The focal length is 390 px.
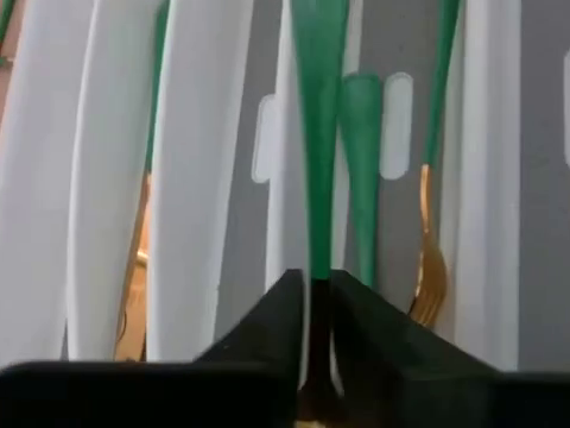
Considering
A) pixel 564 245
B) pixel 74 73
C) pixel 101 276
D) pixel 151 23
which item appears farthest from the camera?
pixel 74 73

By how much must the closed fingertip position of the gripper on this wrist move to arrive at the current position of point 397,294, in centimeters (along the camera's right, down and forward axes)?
(2.6, 0.6, 1.2)

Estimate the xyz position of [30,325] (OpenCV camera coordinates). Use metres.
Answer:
(-0.151, 0.066, 0.223)

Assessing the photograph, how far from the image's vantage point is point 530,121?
0.123 metres

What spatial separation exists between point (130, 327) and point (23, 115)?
0.142 metres

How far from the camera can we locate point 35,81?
0.231 meters

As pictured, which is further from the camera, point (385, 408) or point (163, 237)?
point (163, 237)

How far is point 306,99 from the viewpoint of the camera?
129 millimetres

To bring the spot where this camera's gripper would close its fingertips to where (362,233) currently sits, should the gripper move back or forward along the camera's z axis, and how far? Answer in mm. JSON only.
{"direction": "forward", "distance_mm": 20}

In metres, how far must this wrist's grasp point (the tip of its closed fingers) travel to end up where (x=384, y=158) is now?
0.051

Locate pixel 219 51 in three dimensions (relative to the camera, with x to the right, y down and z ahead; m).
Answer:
(-0.033, -0.081, 0.192)

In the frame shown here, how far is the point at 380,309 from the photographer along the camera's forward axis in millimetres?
79

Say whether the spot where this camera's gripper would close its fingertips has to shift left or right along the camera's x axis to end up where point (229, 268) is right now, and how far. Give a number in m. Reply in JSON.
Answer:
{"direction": "left", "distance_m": 0.034}

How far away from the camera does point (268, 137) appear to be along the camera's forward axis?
0.176 m

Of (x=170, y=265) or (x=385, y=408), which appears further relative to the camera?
(x=170, y=265)

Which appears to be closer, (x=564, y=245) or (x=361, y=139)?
(x=564, y=245)

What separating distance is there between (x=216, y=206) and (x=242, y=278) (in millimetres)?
39

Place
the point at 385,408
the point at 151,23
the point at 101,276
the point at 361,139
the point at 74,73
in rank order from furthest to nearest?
the point at 74,73 > the point at 151,23 > the point at 101,276 > the point at 361,139 > the point at 385,408

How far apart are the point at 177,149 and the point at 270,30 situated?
0.073 metres

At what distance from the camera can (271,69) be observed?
0.183 meters

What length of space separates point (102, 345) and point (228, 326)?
7.7cm

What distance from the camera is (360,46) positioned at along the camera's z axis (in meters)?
0.158

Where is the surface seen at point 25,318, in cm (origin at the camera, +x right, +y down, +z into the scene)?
(-15.4, 6.1, 22.3)

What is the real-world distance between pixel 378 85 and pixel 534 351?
9.8 cm

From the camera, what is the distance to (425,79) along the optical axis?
0.142 metres

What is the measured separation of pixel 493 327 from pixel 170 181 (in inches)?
5.50

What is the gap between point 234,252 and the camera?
17.5cm
